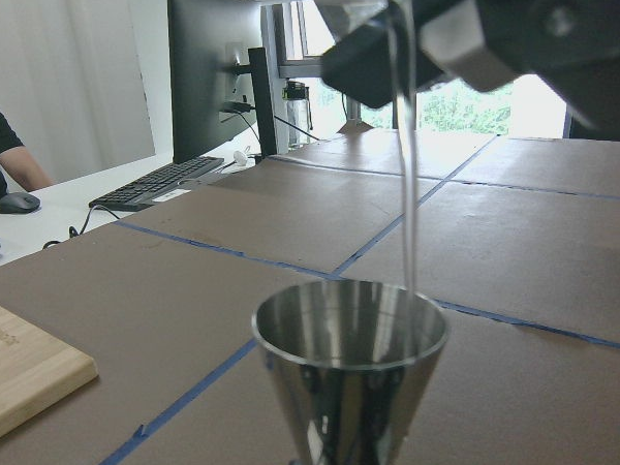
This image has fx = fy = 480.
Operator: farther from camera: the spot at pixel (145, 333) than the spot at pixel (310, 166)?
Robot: no
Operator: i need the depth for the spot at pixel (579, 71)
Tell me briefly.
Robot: Approximately 0.106 meters.
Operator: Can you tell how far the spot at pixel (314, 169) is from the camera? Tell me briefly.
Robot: 0.965 meters, roughly.
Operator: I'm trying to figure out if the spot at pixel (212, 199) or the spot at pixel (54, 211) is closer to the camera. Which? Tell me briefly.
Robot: Should be the spot at pixel (212, 199).
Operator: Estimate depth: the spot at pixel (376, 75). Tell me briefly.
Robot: That's 0.154 meters.
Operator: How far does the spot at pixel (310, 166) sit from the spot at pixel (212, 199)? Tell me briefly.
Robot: Best guess: 0.250 meters.
